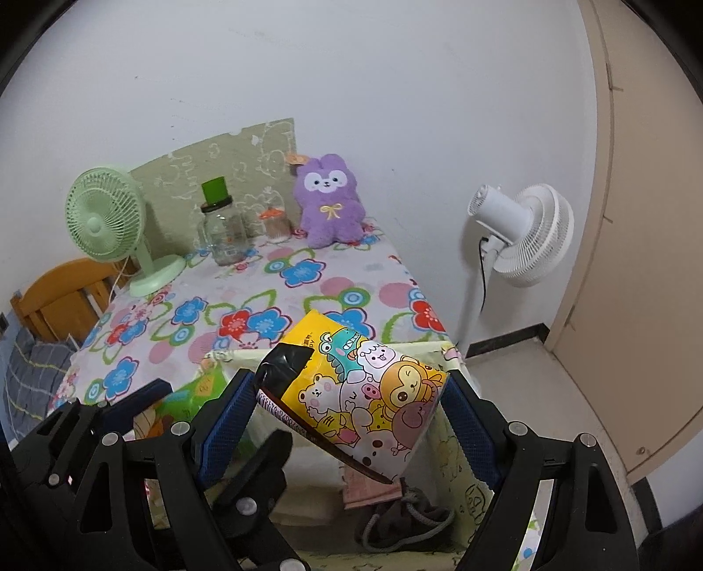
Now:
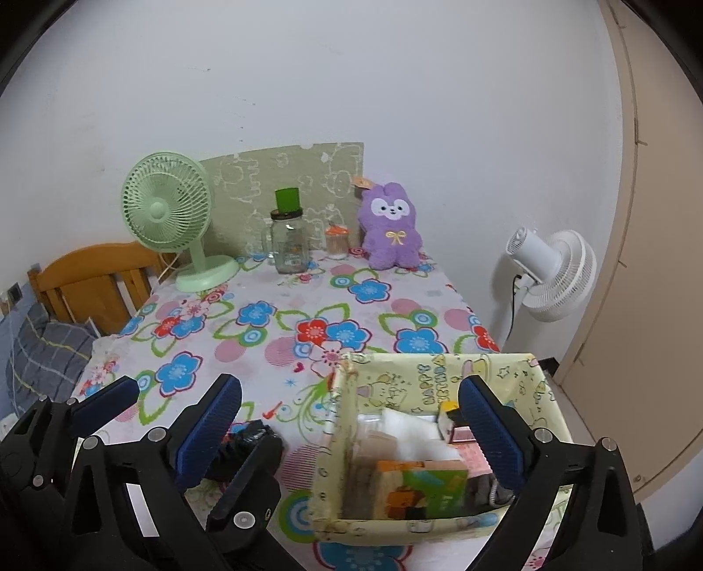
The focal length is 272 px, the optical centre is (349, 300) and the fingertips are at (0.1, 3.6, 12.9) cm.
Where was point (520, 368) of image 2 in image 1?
[433, 361]
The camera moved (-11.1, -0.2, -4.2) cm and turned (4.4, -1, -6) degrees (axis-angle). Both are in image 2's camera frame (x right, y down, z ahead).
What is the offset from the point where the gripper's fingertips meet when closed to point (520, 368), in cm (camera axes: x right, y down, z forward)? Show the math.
Match in image 1: (433, 361)
Lens distortion: too large to triangulate
Depth by eye: about 22.6 cm
Right of the camera: about 17.1 cm
Down from the camera: about 6.8 cm
Offset = (right, down, depth) - fingertips = (17.1, 6.8, 22.6) - (0.1, 3.6, 12.9) = (17.0, 3.2, 9.7) cm
Would the fingertips close on that exact spot? no
